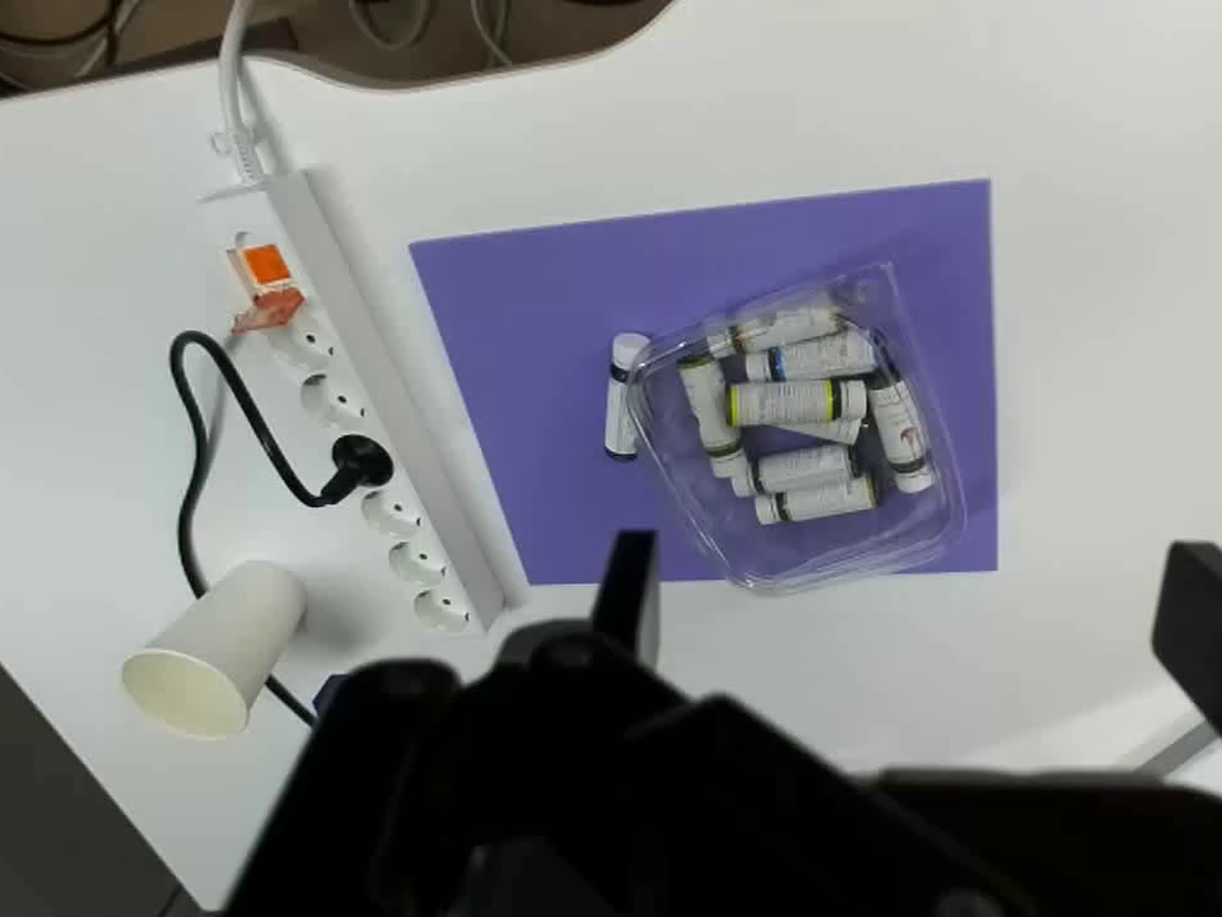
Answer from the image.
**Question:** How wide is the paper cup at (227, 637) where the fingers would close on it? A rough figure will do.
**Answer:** ~3 in.

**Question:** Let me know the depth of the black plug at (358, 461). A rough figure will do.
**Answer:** ~23 in.

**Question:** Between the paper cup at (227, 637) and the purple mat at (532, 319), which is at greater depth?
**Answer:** The paper cup.

